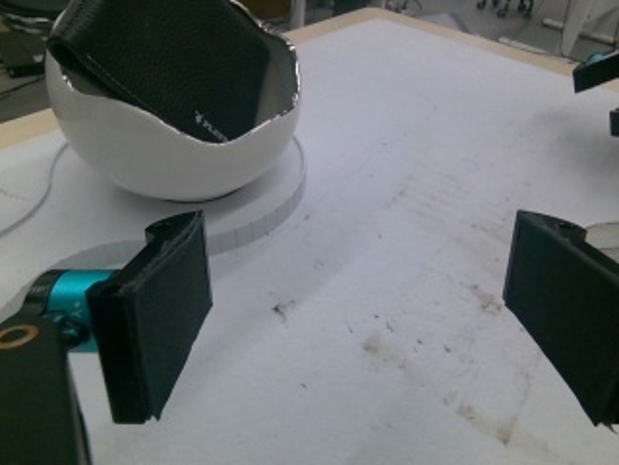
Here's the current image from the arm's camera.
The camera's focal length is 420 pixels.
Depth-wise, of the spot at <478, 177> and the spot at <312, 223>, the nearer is the spot at <312, 223>.
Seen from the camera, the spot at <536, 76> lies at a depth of 49.5 centimetres.
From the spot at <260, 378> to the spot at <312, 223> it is 11.2 centimetres.
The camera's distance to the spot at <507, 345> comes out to 21.3 centimetres.
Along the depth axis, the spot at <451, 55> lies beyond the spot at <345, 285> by 29.1 centimetres.
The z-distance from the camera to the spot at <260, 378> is 19.2 centimetres.
